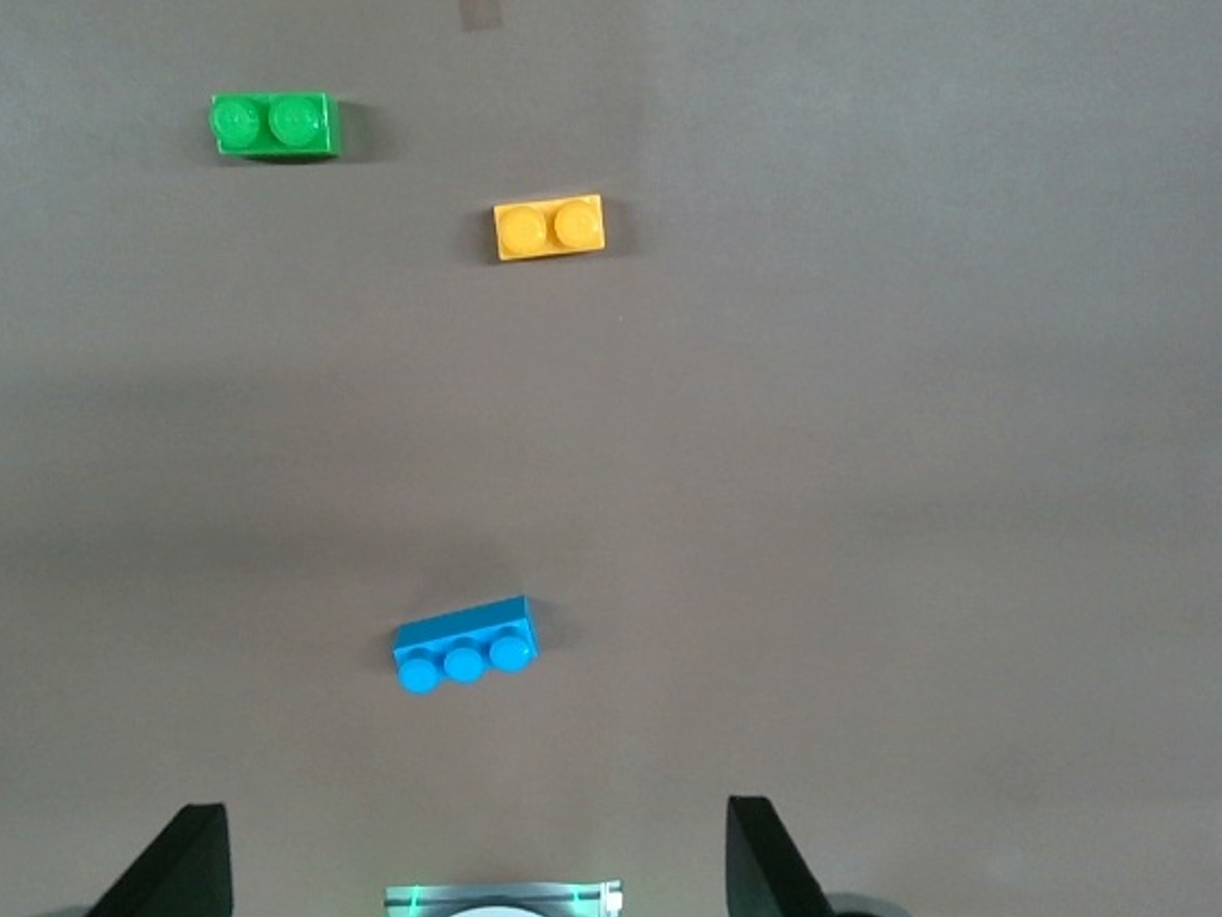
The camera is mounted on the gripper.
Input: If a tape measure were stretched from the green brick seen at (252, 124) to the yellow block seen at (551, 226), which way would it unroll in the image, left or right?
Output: Right.
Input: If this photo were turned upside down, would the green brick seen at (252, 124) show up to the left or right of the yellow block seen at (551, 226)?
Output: Right.
